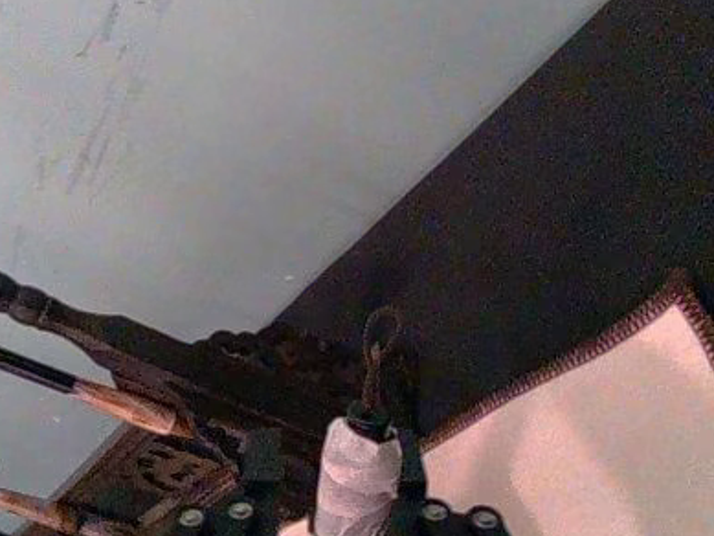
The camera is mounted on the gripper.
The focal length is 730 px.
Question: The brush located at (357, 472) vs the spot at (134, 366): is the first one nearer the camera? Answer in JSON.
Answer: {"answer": true}

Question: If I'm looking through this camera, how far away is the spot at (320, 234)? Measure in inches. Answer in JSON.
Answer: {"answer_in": 17.2}

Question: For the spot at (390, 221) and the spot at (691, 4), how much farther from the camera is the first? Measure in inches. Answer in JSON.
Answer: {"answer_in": 5.5}

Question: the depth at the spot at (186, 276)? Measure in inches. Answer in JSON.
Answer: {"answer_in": 18.6}

